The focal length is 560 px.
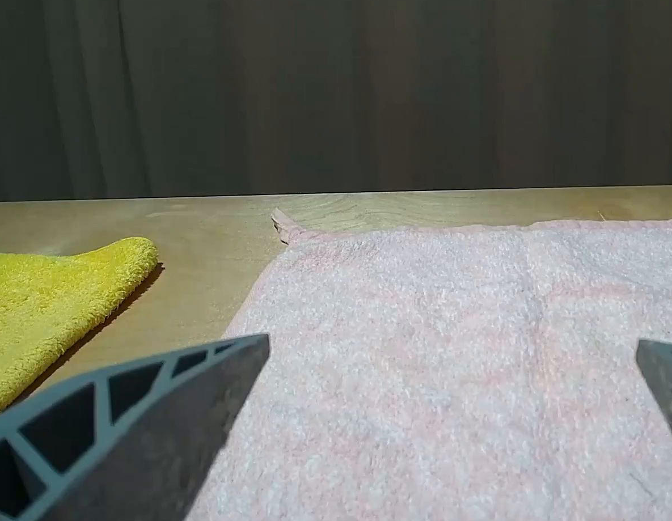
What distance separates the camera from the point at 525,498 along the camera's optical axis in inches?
6.68

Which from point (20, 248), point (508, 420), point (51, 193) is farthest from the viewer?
point (51, 193)

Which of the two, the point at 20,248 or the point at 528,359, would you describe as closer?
the point at 528,359

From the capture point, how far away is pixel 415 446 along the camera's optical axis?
0.649ft

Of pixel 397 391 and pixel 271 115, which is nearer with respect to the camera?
pixel 397 391

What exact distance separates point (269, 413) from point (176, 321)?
104 mm

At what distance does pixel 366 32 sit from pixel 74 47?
22.24 inches

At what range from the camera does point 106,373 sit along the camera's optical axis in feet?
0.294

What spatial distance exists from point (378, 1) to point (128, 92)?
1.693 ft

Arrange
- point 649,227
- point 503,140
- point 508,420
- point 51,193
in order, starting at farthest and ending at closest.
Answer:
point 51,193 > point 503,140 > point 649,227 > point 508,420

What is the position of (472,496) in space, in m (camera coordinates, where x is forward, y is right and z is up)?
(0.174, 0.041, -0.076)

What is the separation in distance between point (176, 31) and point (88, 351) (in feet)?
2.861

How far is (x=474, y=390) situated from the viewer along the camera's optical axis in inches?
8.63

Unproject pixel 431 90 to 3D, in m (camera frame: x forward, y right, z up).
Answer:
(0.942, 0.159, 0.296)

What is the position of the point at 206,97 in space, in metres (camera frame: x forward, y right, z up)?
(1.048, -0.251, 0.300)

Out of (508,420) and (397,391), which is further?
(397,391)

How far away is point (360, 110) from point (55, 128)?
2.034 feet

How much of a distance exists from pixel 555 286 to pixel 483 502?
14.2 centimetres

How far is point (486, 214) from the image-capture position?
1.301ft

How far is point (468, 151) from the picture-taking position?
38.22 inches

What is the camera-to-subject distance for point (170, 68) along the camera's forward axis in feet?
3.414

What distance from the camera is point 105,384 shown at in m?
0.088

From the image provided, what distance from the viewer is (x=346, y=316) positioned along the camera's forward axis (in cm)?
28.4
